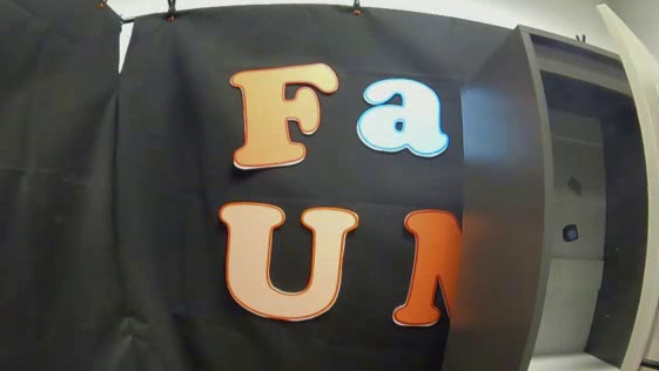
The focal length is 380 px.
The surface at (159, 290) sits 843 millimetres from the camera.
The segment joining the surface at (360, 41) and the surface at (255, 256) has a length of 722 millimetres.
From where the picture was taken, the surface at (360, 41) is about 994 millimetres away.
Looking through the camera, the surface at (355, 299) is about 853 millimetres away.
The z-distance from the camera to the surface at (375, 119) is 944 millimetres.
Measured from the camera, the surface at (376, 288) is 856 millimetres away.
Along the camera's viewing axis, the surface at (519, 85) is 493 millimetres out.
